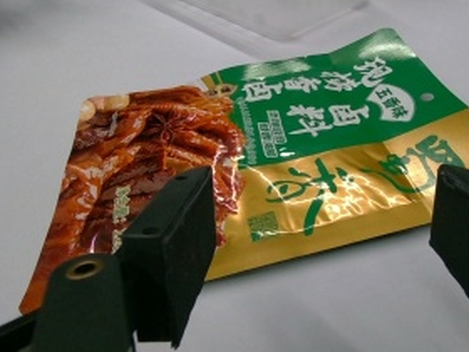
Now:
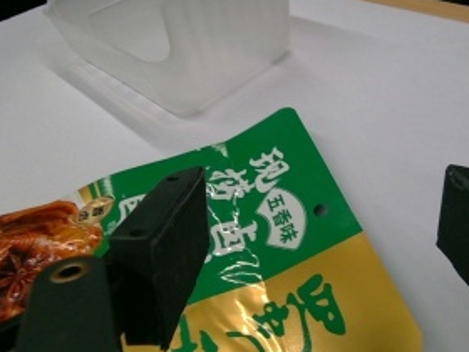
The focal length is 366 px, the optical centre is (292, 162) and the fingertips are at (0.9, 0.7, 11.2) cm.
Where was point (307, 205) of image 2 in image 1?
[413, 94]
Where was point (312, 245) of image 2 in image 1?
[423, 118]
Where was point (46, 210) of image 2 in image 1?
[172, 91]
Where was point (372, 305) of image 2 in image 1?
out of view
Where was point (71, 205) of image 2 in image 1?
[195, 89]
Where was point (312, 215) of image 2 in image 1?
[420, 100]
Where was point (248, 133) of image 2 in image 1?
[350, 47]
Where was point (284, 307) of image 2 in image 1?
[405, 157]
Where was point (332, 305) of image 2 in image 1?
[450, 152]
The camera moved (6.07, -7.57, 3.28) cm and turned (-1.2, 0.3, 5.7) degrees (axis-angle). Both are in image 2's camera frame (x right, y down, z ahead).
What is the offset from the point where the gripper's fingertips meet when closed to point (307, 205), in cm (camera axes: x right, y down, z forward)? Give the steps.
Same point in image 1: (413, 94)
Lens distortion: small
With the camera's turn undone = (413, 94) rotated by (1.2, -0.3, -5.7) degrees = (404, 75)
Parallax in y = 75 - 205 = -130 px
Pixels from centre = 75 - 162 = -87 px
Depth = (focal length * move down - pixels from centre * move ahead) / parallax = (366 * (-7.57) - (-87) * 3.28) / (-130) = (-2770.62 - (-285.36)) / (-130) = -2485.26 / (-130) = 19.1 cm
Right of the camera = (x - centre x) * depth / focal length = (307 - 292) * 19.1 / 366 = 0.8 cm
Down from the camera = (y - centre y) * depth / focal length = (205 - 162) * 19.1 / 366 = 2.2 cm
From the fingertips = (right, down, depth) - fingertips = (0.8, 2.2, 19.1) - (0.9, 0.7, 11.2) = (-0.1, 1.5, 7.9) cm
Between the fingers? no
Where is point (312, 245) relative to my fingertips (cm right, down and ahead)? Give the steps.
Same point in image 1: (423, 118)
Lens distortion: small
With the camera's turn undone = (423, 118) rotated by (1.2, -0.3, -5.7) degrees = (416, 98)
Parallax in y = 98 - 245 = -147 px
Pixels from centre = 98 - 162 = -64 px
Depth = (focal length * move down - pixels from centre * move ahead) / parallax = (366 * (-7.57) - (-64) * 3.28) / (-147) = (-2770.62 - (-209.92)) / (-147) = -2560.7 / (-147) = 17.4 cm
Right of the camera = (x - centre x) * depth / focal length = (312 - 292) * 17.4 / 366 = 1.0 cm
Down from the camera = (y - centre y) * depth / focal length = (245 - 162) * 17.4 / 366 = 3.9 cm
From the fingertips = (right, down, depth) - fingertips = (1.0, 3.9, 17.4) - (0.9, 0.7, 11.2) = (0.1, 3.2, 6.2) cm
Between the fingers? no
